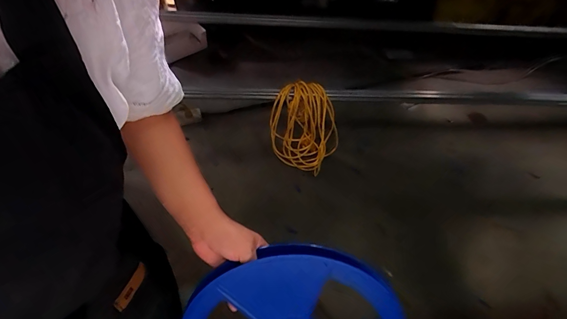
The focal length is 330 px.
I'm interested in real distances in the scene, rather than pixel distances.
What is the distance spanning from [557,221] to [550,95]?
20.78 inches

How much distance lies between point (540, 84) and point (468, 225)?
0.901m

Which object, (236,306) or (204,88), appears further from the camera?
(204,88)

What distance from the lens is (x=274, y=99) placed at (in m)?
1.346

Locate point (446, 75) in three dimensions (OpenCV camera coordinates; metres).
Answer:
(0.919, -0.473, 1.871)

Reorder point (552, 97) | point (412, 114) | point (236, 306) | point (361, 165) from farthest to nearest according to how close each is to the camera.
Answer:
point (412, 114), point (361, 165), point (552, 97), point (236, 306)

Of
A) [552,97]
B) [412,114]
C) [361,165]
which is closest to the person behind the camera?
[552,97]

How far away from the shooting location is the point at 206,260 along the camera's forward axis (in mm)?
451

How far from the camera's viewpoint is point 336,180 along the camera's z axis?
153.0 centimetres

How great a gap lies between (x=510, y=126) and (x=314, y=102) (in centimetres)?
117.4

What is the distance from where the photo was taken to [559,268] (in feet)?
4.355

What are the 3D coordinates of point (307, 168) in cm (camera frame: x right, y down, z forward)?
(10.8, 3.8, 148.8)

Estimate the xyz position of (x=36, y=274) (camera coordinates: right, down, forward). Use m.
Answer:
(-0.164, 0.076, 0.220)

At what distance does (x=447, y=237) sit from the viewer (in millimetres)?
1491

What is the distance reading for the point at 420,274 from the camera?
1.396 metres

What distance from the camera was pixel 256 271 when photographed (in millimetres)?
444

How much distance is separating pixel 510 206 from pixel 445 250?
0.348m

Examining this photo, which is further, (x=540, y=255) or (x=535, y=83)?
(x=535, y=83)

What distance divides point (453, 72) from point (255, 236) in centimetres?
178.9

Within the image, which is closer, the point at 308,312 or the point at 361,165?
the point at 308,312

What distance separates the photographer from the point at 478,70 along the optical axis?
5.799ft

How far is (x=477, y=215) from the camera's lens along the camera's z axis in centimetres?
157.1

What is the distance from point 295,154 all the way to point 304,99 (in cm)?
26.4
